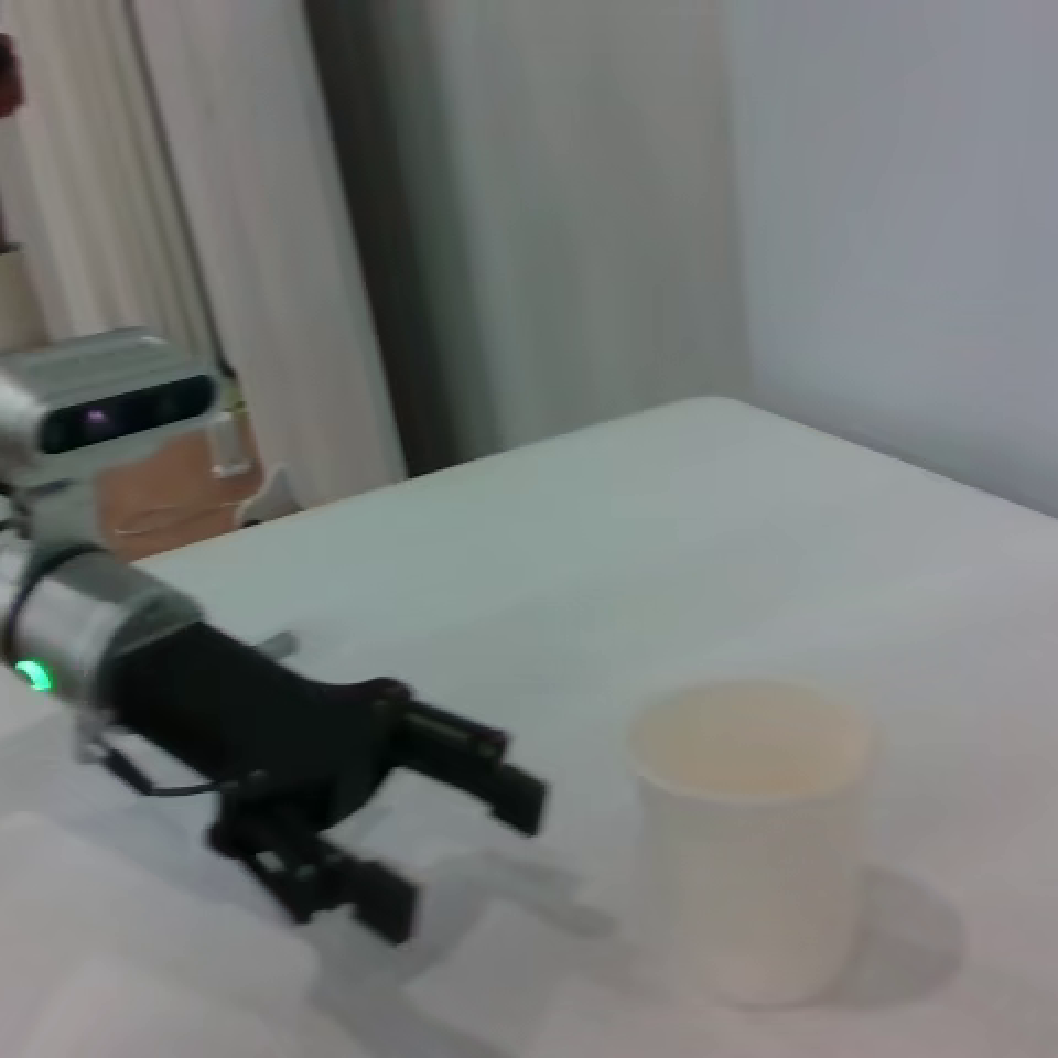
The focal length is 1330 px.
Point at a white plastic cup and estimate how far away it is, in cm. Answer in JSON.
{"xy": [752, 770], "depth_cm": 45.2}
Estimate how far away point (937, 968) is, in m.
0.434
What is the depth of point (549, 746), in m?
0.594
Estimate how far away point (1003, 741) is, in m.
0.544
